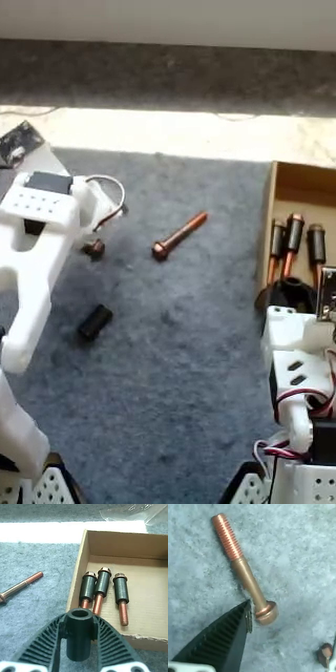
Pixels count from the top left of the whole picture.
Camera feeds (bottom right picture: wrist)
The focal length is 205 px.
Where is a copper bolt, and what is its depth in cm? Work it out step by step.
Position in the image: (243, 569)
Endpoints: (220, 514), (270, 622)
Apparent size = sqrt((270 - 220)**2 + (622 - 514)**2) = 119 px
True size ~ 7.5 cm
Depth = focal length * true size / apparent size = 205 * 7.5 / 119 = 12.9 cm
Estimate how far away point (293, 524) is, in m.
0.134
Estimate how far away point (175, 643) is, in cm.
14.2
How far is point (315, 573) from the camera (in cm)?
14.6
